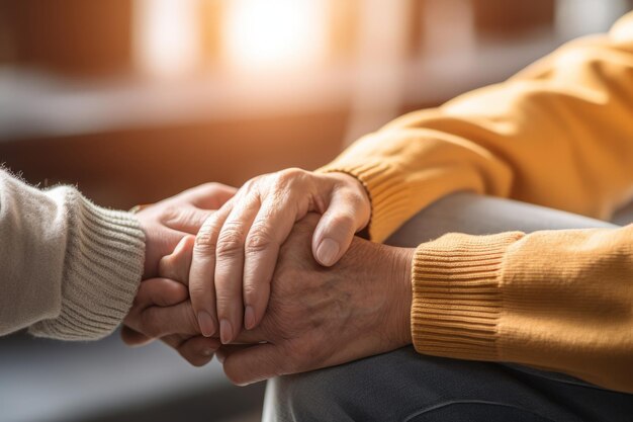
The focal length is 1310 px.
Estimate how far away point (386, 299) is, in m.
0.825
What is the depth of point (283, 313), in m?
0.830
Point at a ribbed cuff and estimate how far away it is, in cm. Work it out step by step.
Location: (96, 271)
Opposite edges: (80, 338), (110, 211)
Size in pixels = sqrt((110 - 80)**2 + (338 - 211)**2) = 130 px
Physical size ~ 8.5 cm
Depth = focal length * physical size / size in pixels = 1310 * 8.5 / 130 = 85.7 cm
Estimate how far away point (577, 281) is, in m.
0.761
